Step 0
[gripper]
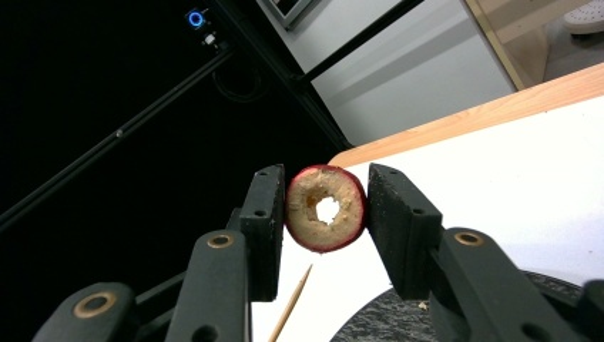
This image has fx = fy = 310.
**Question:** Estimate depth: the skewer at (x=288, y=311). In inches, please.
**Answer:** 13.0

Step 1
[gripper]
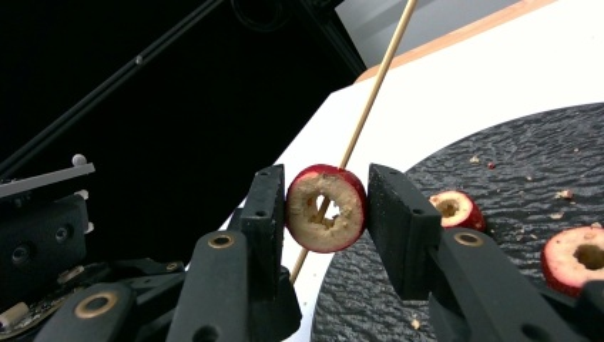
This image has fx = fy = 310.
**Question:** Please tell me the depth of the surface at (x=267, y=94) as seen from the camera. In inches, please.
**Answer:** 55.7

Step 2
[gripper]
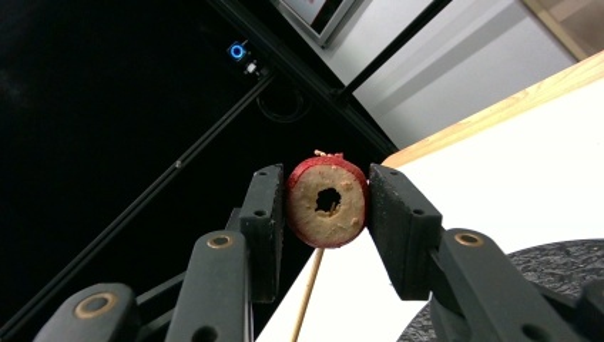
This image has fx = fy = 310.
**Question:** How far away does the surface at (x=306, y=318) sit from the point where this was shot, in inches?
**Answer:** 15.6

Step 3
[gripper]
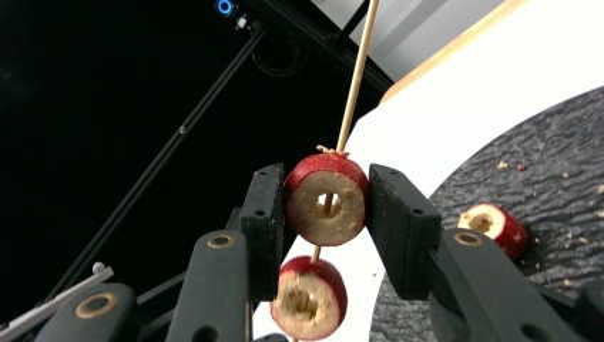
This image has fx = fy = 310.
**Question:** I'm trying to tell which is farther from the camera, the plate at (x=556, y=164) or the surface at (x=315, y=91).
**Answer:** surface at (x=315, y=91)

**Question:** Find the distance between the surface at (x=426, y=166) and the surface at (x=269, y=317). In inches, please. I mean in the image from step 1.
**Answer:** 5.9

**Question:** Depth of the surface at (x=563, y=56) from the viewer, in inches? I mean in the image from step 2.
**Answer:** 46.3

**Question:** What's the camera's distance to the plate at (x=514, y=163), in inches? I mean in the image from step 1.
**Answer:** 6.8

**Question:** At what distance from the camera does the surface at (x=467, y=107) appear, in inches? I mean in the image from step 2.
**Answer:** 59.3

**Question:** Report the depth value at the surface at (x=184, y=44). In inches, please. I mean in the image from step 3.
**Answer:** 51.0

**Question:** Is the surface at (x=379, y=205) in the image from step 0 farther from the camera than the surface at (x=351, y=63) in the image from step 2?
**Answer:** no

